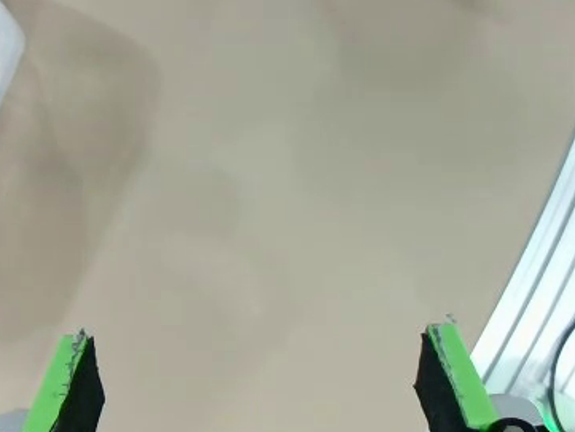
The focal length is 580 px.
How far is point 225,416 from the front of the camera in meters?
0.383

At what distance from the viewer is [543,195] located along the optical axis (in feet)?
1.265

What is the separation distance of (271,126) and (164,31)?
0.100 meters

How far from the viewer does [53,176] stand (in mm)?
378

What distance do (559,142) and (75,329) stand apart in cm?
36.9

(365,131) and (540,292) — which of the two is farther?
(540,292)

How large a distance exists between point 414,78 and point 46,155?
0.856 feet

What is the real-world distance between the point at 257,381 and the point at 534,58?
0.302 m

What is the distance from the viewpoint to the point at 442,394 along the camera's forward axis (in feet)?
0.405

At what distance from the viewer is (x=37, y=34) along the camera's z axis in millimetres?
376

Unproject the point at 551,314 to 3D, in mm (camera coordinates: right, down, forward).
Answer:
(266, 102, 536)

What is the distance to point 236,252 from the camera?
381 mm

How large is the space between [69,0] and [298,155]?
0.658 ft

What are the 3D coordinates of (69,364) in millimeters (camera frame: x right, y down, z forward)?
(-48, 33, 119)

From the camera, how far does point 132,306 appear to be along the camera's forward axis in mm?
380

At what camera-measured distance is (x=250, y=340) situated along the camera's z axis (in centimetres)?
38.2

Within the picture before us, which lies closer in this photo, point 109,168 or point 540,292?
point 109,168

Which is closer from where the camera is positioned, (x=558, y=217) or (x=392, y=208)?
(x=392, y=208)

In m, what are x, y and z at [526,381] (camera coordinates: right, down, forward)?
(0.242, 0.169, 0.537)

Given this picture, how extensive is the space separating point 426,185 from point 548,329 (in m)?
0.265

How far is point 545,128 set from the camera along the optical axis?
1.262ft
